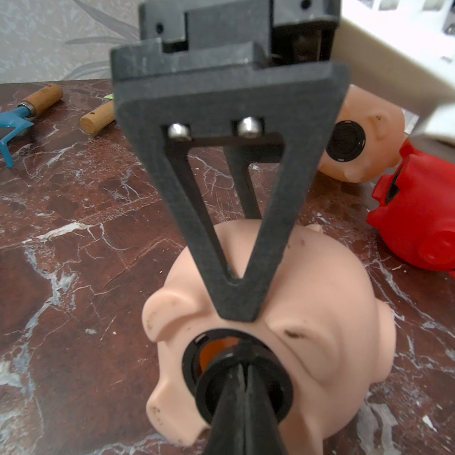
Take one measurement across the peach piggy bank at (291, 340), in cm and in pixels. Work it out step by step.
Physical span ≈ 10.5 cm
Endpoints: (157, 347), (395, 336)
Span in pixels = sqrt((395 - 157)^2 + (347 - 336)^2) = 238 px
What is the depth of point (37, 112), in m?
0.36
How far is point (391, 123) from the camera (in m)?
0.28
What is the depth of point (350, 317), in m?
0.10
